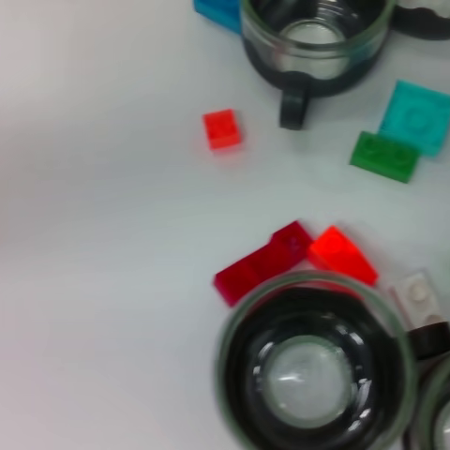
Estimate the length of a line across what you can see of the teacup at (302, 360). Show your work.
True span ≈ 8.3 cm
Edges: (217, 360), (415, 360)
Apparent span = 415 − 217 = 198 px
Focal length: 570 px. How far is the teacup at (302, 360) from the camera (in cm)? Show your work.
Distance from the camera = focal length × true span ÷ apparent span = 570 × 8.3 ÷ 198 = 23.9 cm
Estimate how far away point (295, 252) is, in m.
0.27
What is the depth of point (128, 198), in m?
0.29
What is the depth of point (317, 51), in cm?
27.4
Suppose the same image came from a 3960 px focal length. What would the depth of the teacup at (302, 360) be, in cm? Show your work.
Distance from the camera = focal length × true span ÷ apparent span = 3960 × 8.3 ÷ 198 = 166.0 cm
